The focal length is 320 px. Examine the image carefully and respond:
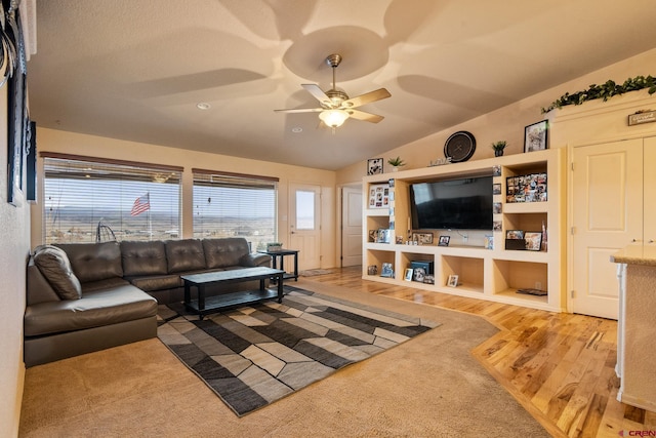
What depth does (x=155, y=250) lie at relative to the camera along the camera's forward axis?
4516 mm

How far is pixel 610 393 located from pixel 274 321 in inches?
108

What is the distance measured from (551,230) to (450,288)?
1.61 meters

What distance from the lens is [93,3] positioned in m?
2.27

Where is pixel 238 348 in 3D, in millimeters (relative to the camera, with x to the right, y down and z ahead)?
(-766, 1103, 2721)

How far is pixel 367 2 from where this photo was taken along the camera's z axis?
2.45 metres

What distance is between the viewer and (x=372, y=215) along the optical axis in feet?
19.9

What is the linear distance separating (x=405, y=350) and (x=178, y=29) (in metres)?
3.24

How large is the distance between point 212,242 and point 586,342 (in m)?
4.79

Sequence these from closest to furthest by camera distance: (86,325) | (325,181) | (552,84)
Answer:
(86,325) → (552,84) → (325,181)

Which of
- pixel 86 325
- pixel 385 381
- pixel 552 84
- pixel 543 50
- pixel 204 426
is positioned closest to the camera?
pixel 204 426

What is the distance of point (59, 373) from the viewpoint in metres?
2.28

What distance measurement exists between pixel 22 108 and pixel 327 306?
3.31 m

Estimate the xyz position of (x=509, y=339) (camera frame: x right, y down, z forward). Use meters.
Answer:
(1.70, 1.12, 2.98)

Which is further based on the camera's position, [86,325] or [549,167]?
[549,167]

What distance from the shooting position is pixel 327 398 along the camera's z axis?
6.52ft

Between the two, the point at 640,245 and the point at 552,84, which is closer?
the point at 640,245

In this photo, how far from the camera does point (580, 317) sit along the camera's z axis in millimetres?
3615

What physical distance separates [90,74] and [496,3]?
373 centimetres

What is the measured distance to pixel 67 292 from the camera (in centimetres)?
281

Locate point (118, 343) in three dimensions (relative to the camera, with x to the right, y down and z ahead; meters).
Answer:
(-1.81, 1.07, 2.75)

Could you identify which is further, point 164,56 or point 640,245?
point 164,56

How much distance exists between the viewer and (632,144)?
337 centimetres
